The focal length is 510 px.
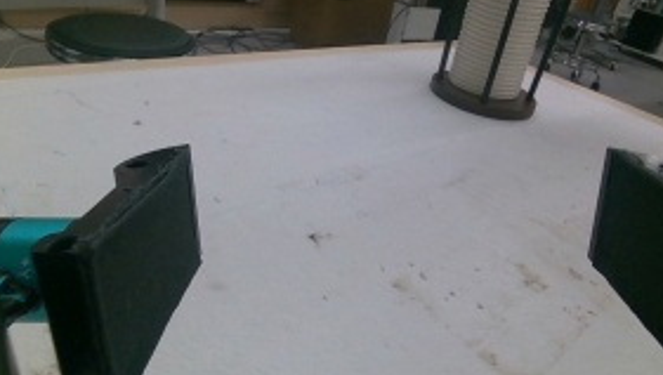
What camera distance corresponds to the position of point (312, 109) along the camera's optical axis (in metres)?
0.41

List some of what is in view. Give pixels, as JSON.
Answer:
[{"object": "dark wire holder", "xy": [487, 100]}]

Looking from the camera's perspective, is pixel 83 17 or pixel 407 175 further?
pixel 83 17

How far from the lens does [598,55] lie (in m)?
3.78

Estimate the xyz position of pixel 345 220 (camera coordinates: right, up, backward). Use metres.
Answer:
(0.008, -0.018, -0.285)

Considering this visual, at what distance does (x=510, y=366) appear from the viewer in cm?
21.3

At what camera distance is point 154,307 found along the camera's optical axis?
0.08 meters

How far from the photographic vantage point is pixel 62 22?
1.14m

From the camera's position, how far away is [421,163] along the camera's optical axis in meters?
0.36

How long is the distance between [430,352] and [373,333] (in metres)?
0.02

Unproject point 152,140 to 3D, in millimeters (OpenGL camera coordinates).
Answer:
(-112, 30, -325)

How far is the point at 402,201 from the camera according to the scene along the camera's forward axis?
1.033 feet

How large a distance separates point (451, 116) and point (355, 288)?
0.27 meters

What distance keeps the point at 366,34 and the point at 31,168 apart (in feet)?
8.95

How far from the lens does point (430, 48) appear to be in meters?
0.67

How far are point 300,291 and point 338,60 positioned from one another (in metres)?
0.37

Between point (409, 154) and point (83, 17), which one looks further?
point (83, 17)

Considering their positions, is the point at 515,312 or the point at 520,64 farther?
the point at 520,64
